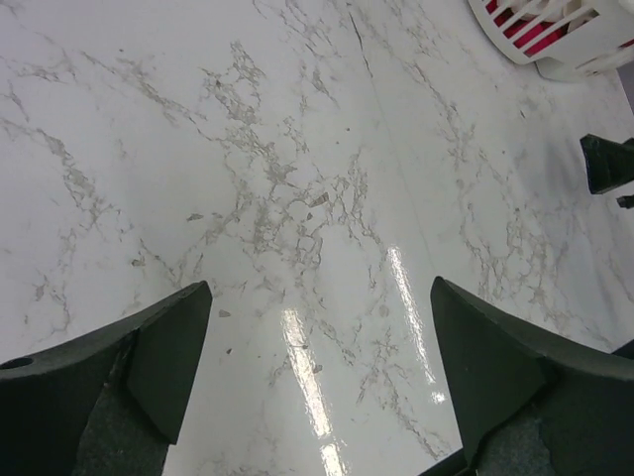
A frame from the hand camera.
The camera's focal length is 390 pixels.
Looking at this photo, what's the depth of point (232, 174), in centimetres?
37.4
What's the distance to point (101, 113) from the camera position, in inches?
13.3
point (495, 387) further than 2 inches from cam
Yes
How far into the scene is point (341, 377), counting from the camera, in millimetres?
379
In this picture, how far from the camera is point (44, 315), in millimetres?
296
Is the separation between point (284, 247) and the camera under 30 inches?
Yes
